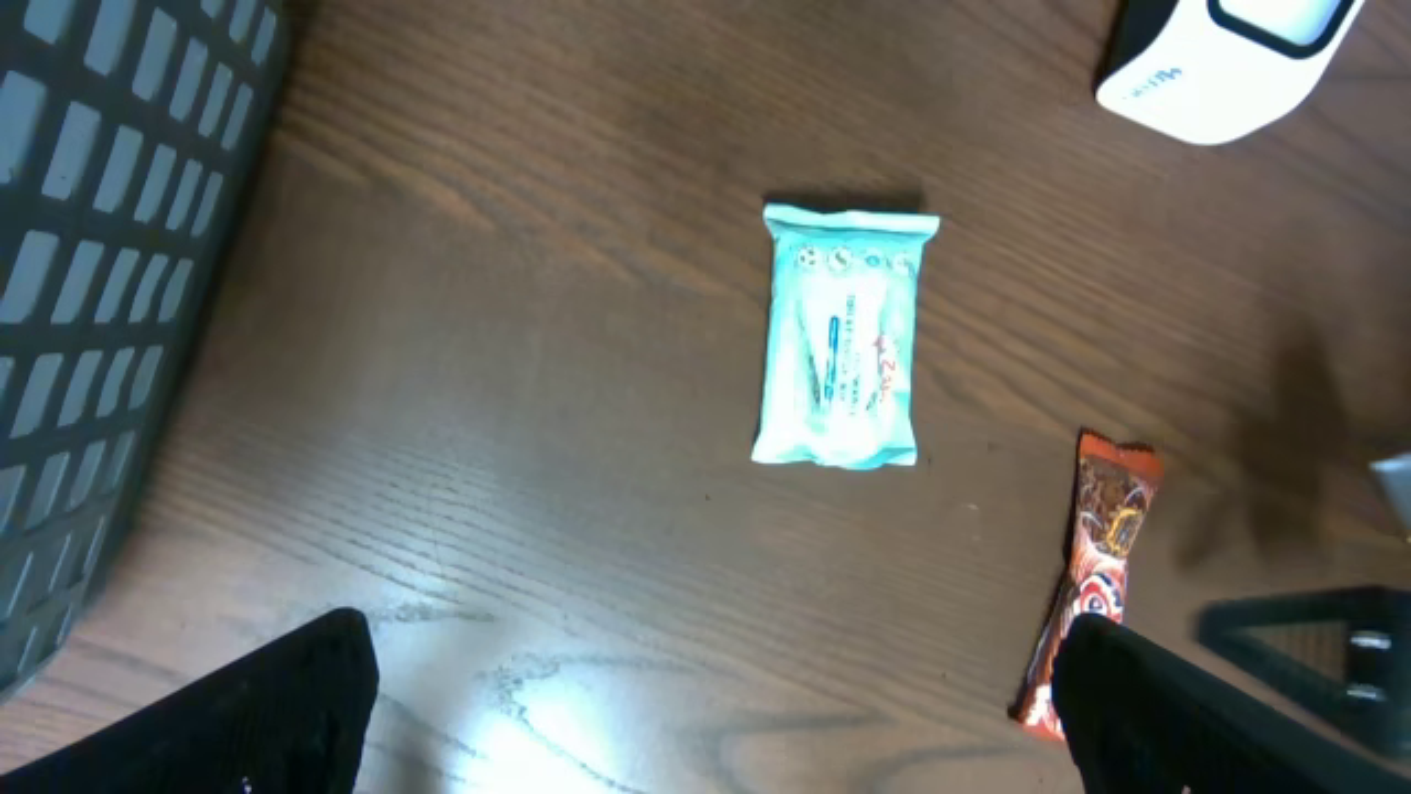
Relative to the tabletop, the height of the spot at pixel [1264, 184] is 0.0 centimetres.
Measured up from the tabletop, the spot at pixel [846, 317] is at 3.1 centimetres.
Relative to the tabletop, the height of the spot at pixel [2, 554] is 10.1 centimetres.
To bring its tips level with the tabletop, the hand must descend 27.6 centimetres.
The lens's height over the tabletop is 36.7 centimetres.
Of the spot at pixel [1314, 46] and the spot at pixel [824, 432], the spot at pixel [824, 432] is lower.
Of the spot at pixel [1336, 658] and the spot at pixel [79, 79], the spot at pixel [1336, 658] is lower.
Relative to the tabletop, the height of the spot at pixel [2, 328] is 14.4 centimetres.
